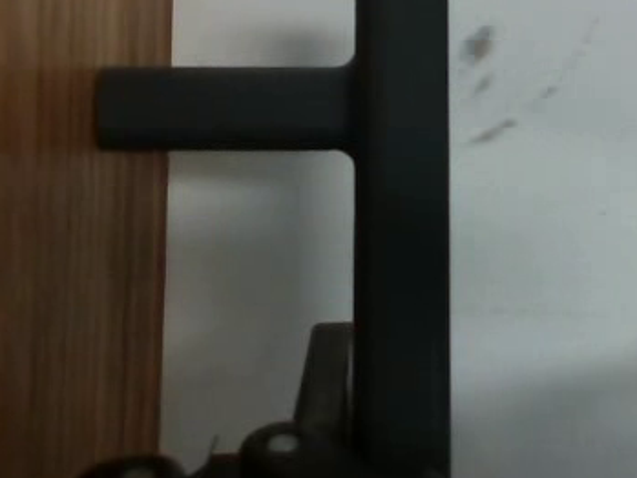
Q1. How much is the distance from the handle at (x=400, y=197) to pixel (x=484, y=385), in cm? Answer in JSON.
A1. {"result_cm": 9.2}

Q2. Verify: pixel (x=575, y=413) has smaller depth from the camera than the handle at (x=400, y=197). Answer in JSON.
A2. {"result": false}

Q3. Say the depth of pixel (x=484, y=385). Give it in cm. Answer in JSON.
A3. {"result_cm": 22.9}

Q4. Determine whether pixel (x=402, y=17) is positioned farther from the camera than pixel (x=588, y=104). Answer in JSON.
A4. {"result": false}

